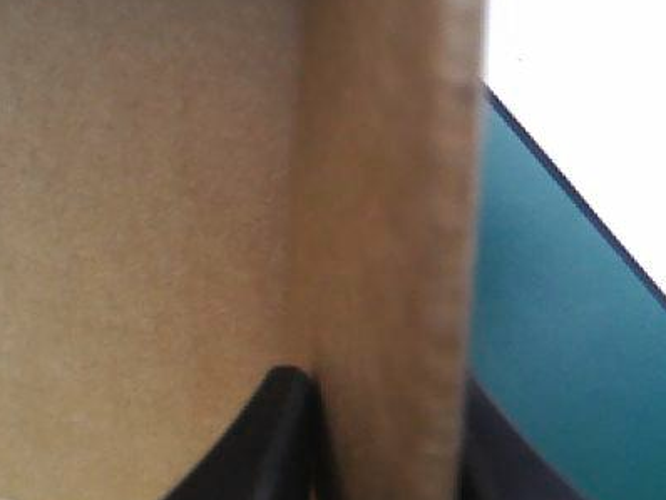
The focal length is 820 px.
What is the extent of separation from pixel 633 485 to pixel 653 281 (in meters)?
0.06

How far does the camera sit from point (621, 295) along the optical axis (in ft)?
0.76

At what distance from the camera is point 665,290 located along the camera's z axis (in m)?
0.23

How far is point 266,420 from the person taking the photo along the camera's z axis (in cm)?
10.1

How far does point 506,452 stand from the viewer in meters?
0.09

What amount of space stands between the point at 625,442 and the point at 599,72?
0.10m

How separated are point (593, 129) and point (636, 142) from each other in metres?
0.01

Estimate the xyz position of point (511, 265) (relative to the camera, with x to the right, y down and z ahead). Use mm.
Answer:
(50, 4, 232)

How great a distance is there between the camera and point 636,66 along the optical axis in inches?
8.78

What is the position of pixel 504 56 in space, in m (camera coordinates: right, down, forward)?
(0.048, -0.054, 0.226)

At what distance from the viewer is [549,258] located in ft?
0.76

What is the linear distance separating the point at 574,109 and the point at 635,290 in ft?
0.17

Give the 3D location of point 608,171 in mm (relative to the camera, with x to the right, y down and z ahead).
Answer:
(77, -22, 227)

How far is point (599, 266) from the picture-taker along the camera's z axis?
0.755 ft

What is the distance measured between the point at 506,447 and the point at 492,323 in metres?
0.14

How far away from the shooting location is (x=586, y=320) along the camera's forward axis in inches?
9.15

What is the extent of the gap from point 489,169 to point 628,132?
39 millimetres

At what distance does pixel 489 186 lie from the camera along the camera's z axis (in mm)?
230
